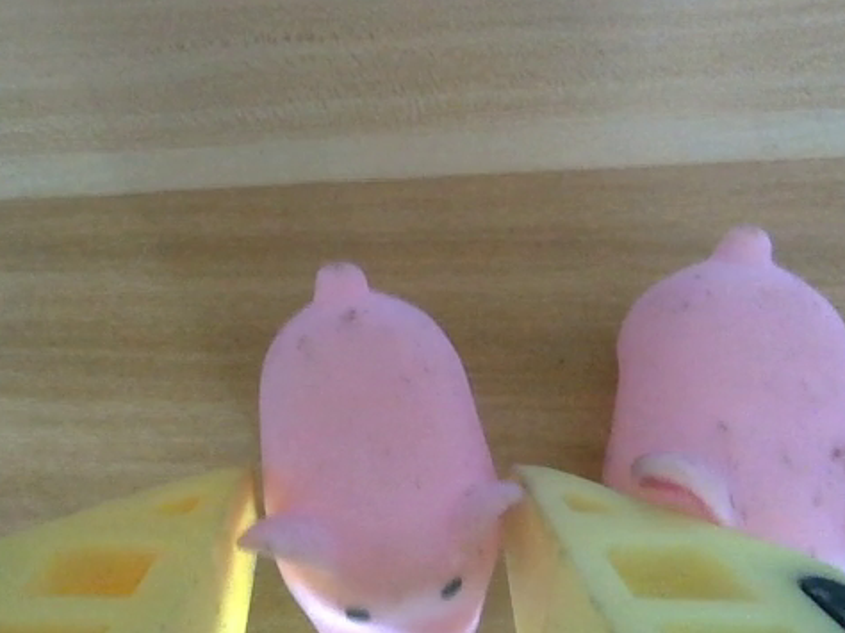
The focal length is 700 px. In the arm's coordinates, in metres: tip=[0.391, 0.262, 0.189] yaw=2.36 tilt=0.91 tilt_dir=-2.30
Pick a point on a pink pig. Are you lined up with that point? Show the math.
Pink pig: at (385, 496)
Going straight down, the gripper lands at: (382, 502)
Gap right in the image ≈ 0.001 m
Gap up in the image ≈ -0.001 m
Image right, in the arm's axes = (cos(yaw), sin(yaw)) = (cos(2.36), sin(2.36)) = (-0.710, 0.704)
Image up, in the arm's axes = (-sin(yaw), cos(yaw)) = (-0.704, -0.710)
Move = gap right × image right + gap up × image up = 0.001 × (-0.710, 0.704) + (-0.001) × (-0.704, -0.710) = (0.000, 0.001) m
Goal = tip + move = (0.391, 0.262) + (0.000, 0.001) = (0.391, 0.263) m
Length of the move = √(0.000² + 0.001²) = 0.001 m
Lined up (within 0.02 m)? 0.001 < 0.02, so yes
